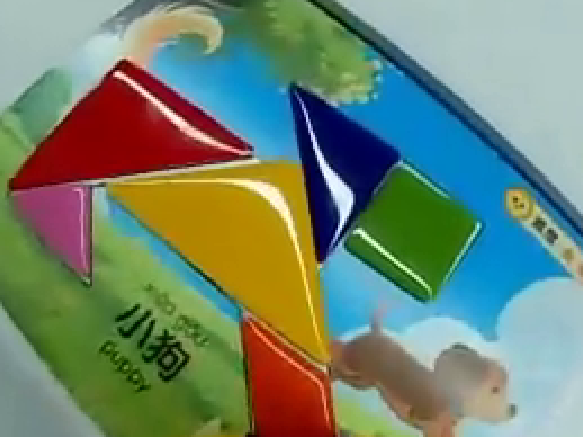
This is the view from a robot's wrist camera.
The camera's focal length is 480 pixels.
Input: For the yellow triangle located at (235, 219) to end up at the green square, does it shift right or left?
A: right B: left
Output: A
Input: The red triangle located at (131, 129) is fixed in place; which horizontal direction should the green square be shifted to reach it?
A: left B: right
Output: A
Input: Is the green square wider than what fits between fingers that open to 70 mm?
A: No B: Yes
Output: A
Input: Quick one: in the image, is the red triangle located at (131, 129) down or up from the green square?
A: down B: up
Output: B
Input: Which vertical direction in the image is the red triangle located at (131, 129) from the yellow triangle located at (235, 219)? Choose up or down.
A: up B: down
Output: A
